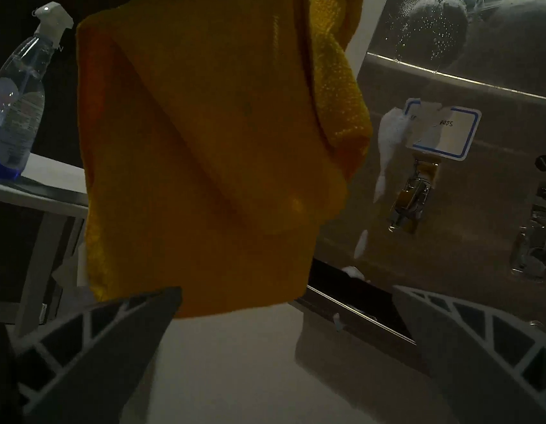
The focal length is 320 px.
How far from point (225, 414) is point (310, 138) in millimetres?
469

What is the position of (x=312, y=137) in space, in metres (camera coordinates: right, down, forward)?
(0.022, -0.042, 0.173)

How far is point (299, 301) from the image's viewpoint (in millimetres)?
391

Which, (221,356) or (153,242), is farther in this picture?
(221,356)

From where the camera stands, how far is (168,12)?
15.5 centimetres

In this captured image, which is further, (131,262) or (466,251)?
(466,251)

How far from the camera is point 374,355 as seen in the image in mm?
354

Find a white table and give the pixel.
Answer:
[52,180]

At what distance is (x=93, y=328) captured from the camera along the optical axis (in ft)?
0.248

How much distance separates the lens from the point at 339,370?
14.76 inches

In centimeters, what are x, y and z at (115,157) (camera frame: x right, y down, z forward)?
(-9.7, -3.3, 18.8)

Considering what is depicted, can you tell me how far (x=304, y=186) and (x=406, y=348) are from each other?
223 mm

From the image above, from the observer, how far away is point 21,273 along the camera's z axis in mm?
1580

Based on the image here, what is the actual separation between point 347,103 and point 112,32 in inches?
5.04

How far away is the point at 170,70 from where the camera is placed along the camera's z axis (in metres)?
0.155

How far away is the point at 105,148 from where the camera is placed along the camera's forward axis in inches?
7.51

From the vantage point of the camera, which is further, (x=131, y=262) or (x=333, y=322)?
(x=333, y=322)

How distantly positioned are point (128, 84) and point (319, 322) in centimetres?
35.0
